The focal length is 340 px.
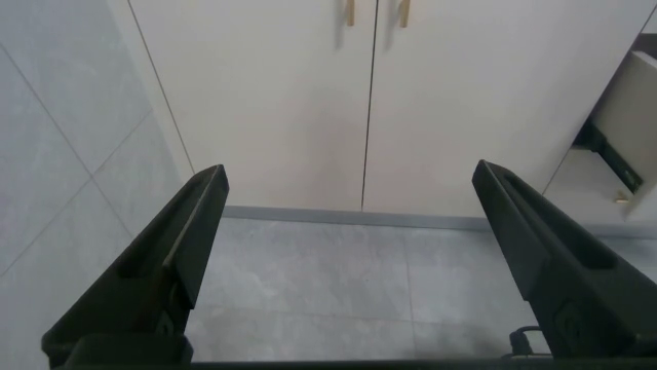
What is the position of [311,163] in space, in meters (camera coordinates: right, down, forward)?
(-0.037, -0.055, 0.764)

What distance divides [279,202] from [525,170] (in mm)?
582

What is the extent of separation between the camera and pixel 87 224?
0.527 meters

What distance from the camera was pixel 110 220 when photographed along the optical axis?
58.0 cm

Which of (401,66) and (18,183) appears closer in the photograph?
(18,183)

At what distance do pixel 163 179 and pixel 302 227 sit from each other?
0.415 meters

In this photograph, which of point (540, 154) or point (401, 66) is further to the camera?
point (540, 154)

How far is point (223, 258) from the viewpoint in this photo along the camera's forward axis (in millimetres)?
939

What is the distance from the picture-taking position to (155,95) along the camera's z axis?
66.8 centimetres

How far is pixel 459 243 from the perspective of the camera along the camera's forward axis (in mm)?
944

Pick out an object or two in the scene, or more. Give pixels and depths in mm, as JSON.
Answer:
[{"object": "cabinet doors", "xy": [371, 93], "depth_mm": 624}]

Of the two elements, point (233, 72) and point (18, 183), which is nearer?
point (18, 183)

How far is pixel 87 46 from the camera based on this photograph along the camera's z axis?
1.664ft

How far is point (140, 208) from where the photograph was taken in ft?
2.181

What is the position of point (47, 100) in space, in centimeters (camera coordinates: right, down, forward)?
(-37.9, -11.8, 44.3)

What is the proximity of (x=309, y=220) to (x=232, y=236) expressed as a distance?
0.771 ft

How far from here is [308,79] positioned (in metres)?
0.614

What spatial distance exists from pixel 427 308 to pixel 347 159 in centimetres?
42.0
